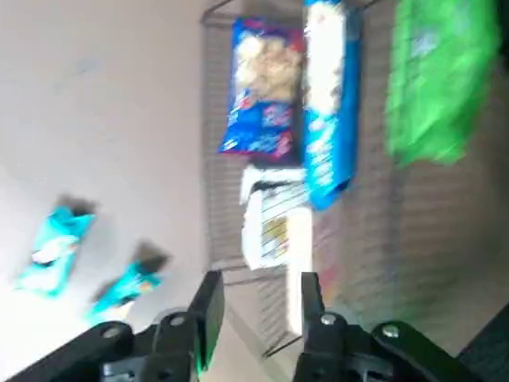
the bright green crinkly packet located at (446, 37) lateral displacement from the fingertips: 10.3 centimetres right
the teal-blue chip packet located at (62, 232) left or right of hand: left
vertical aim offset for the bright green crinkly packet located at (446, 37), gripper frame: 12.1 centimetres up
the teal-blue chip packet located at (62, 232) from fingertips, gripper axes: 29.8 centimetres left; 8.0 centimetres down; 32.6 centimetres forward
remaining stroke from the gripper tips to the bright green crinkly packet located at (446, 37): 6.4 centimetres
